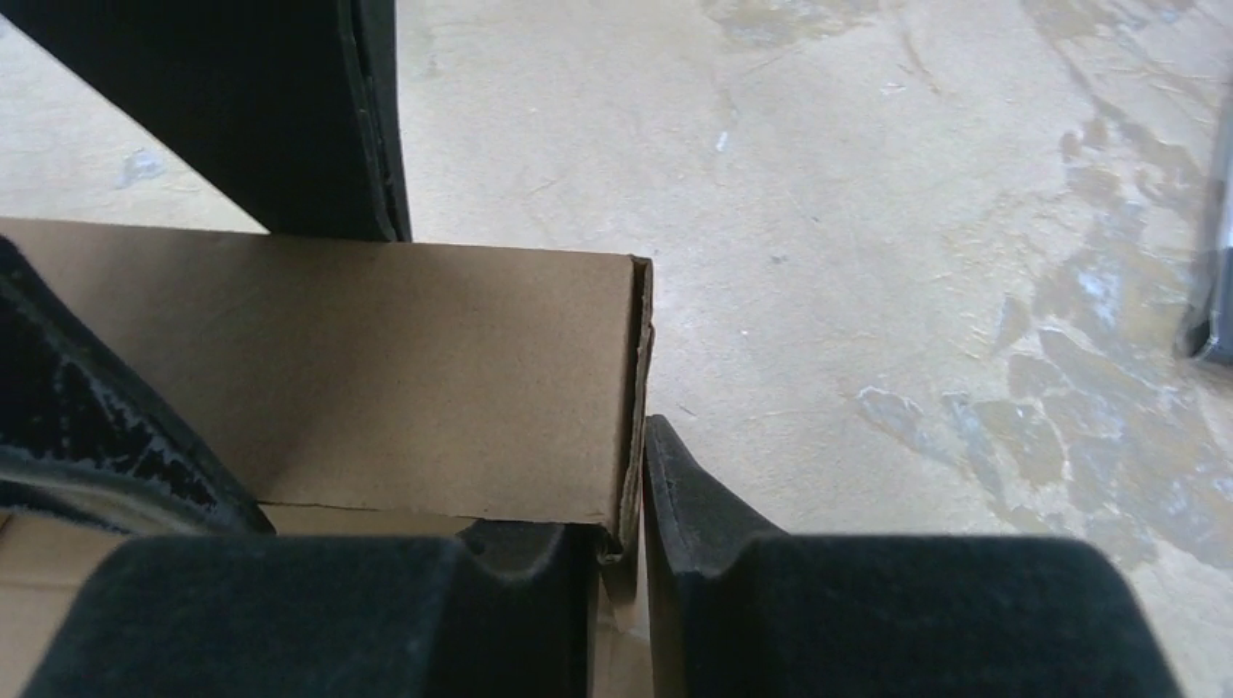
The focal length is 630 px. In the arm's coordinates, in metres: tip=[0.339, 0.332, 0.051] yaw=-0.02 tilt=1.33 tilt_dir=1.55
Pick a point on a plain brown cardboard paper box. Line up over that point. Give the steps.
Plain brown cardboard paper box: pixel (404, 381)
Spot straight below the gripper: (621, 423)
Offset right in the image ≈ -0.033 m
Offset up in the image ≈ -0.011 m (measured parallel to the ground, though from here the point appears above the landing spot)
Image right, in the arm's axes = (cos(yaw), sin(yaw)) = (cos(-0.02), sin(-0.02)) = (1.000, -0.020)
Image up, in the arm's axes = (-sin(yaw), cos(yaw)) = (0.020, 1.000)
Move = offset right × image right + offset up × image up = -0.033 × (1.000, -0.020) + (-0.011) × (0.020, 1.000) = (-0.033, -0.010) m
Goal = tip + move = (0.339, 0.332) + (-0.033, -0.010) = (0.306, 0.322) m
Distance to move = √((-0.033)² + (-0.010)²) = 0.034 m
Already lined up (within 0.02 m)? 0.034 ≥ 0.02, so no
